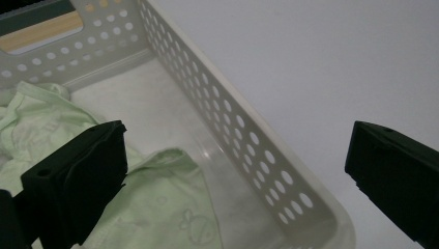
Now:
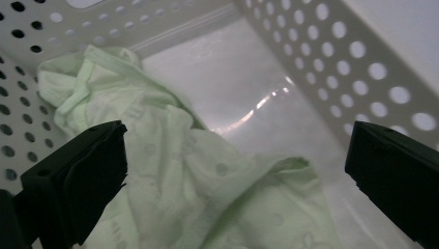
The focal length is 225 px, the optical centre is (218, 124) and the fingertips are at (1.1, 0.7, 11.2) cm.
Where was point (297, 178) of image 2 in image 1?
[183, 169]
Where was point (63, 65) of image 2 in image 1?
out of view
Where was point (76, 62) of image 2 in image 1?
[10, 96]
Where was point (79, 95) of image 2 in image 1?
[7, 120]
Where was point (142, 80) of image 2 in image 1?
[66, 106]
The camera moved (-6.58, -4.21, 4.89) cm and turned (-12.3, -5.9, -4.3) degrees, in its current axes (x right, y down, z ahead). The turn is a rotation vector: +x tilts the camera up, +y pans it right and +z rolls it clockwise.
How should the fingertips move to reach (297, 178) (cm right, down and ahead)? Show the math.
In image 1: (183, 169)
Lens distortion: small
Without the rotation = (183, 169) rotated by (12.3, 5.9, 4.3) degrees = (206, 118)
Disparity in x = 206 - 297 = -91 px
Pixels from centre = 206 - 218 = -12 px
Depth = (focal length × move right - pixels from centre × move ahead) / disparity = (225 × (-6.58) - (-12) × 4.89) / (-91) = (-1480.5 - (-58.68)) / (-91) = -1421.82 / (-91) = 15.6 cm
Right of the camera = (x - centre x) × depth / focal length = (297 - 218) × 15.6 / 225 = 5.5 cm
Down from the camera = (y - centre y) × depth / focal length = (178 - 124) × 15.6 / 225 = 3.7 cm
Offset = (right, down, depth) - fingertips = (5.5, 3.7, 15.6) - (1.1, 0.7, 11.2) = (4.4, 3.0, 4.4) cm
Would the fingertips close on that exact spot? no
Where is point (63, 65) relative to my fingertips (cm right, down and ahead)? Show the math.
In image 1: out of view, so can't triangulate
Depth ≈ 19.4 cm
Right of the camera = (x - centre x) × depth / focal length = (63 - 218) × 19.4 / 225 = -13.4 cm
Down from the camera = (y - centre y) × depth / focal length = (65 - 124) × 19.4 / 225 = -5.1 cm
Offset = (right, down, depth) - fingertips = (-13.4, -5.1, 19.4) - (1.1, 0.7, 11.2) = (-14.5, -5.8, 8.2) cm
Would the fingertips close on that exact spot? no
